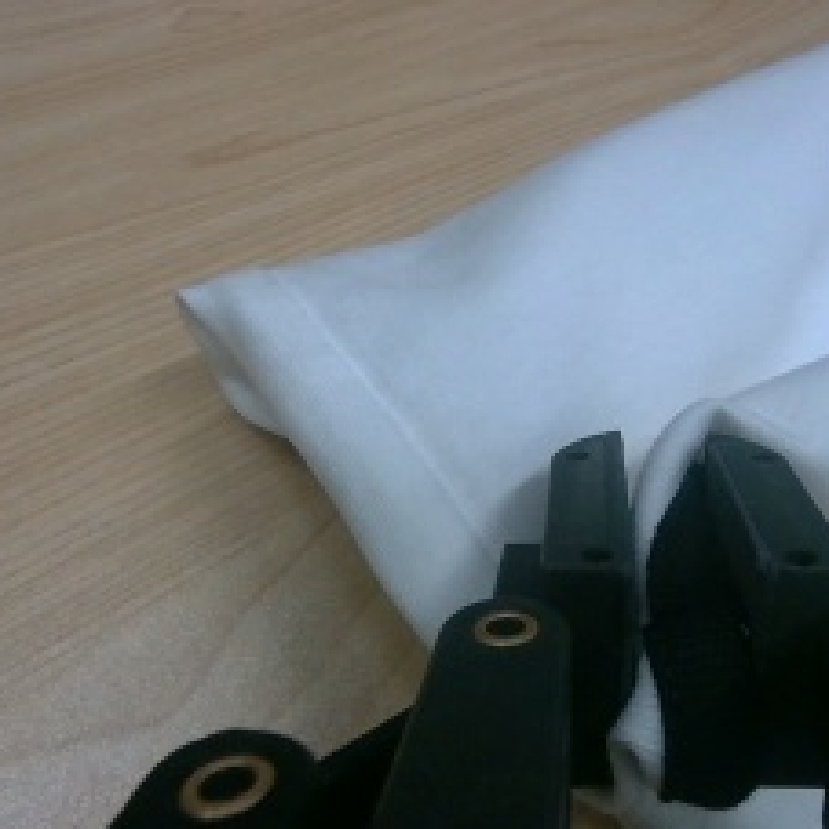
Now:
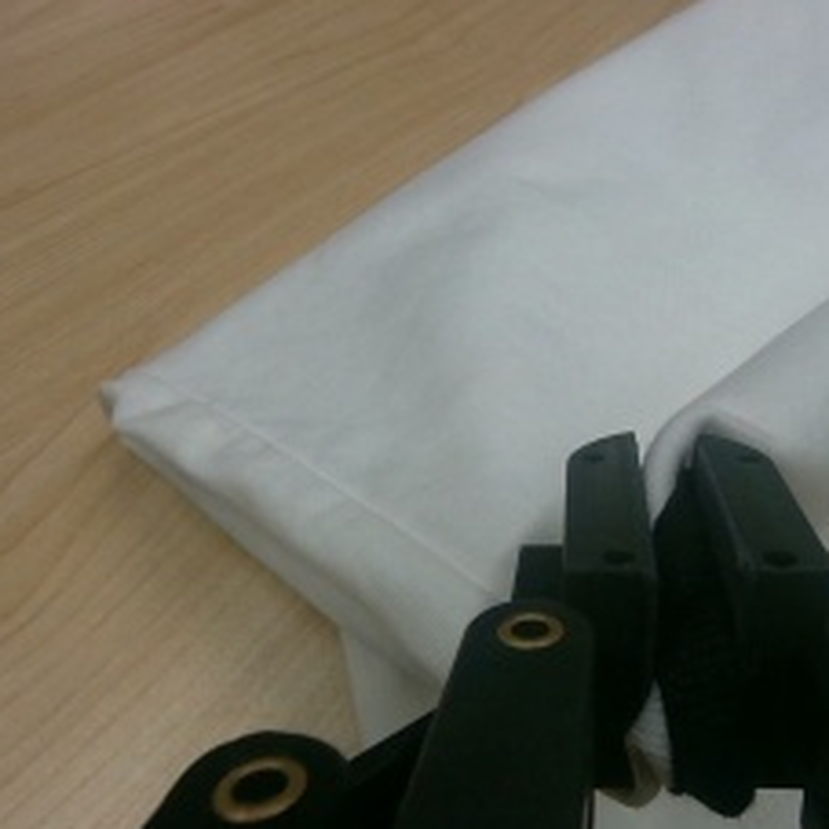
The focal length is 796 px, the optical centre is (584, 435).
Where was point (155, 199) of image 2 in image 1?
[415, 195]
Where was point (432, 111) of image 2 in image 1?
hidden
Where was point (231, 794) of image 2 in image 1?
on the gripper
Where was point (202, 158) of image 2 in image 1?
[470, 152]
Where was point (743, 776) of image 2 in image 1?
on the gripper
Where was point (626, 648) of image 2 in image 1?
on the gripper
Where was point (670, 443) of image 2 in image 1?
moved
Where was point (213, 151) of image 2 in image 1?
[483, 145]
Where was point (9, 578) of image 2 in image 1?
hidden
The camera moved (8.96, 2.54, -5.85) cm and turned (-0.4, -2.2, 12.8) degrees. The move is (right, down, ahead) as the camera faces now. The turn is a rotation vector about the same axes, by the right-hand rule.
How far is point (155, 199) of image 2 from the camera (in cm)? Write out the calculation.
Match in image 1: (415, 195)
Lens distortion: small
Without the rotation = (415, 195) rotated by (0.4, 2.2, -12.8) degrees = (397, 231)
Shift in x = 397 − 155 = 242 px
Pixels from centre = 397 − 584 = -187 px
Depth = (focal length × move right − pixels from centre × move ahead) / shift = (796 × 8.96 − (-187) × (-5.85)) / 242 = (7132.16 − 1093.95) / 242 = 6038.21 / 242 = 25.0 cm
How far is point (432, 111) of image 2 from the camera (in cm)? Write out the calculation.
Match in image 1: hidden, so can't triangulate
Estimated depth ≈ 28.3 cm
